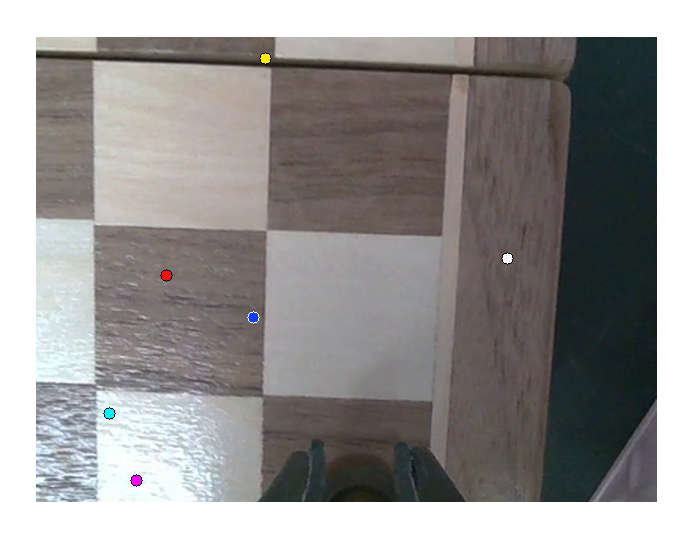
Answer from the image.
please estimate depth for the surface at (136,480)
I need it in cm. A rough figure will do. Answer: 11 cm.
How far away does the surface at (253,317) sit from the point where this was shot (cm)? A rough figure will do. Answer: 10 cm.
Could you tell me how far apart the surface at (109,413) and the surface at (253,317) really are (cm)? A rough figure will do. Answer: 3 cm.
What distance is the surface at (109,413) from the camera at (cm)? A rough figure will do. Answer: 11 cm.
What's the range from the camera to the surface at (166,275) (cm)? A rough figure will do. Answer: 10 cm.
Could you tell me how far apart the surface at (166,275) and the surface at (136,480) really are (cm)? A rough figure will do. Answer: 4 cm.
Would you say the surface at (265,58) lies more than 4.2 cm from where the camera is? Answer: Yes.
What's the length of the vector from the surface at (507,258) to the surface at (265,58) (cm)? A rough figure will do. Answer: 5 cm.
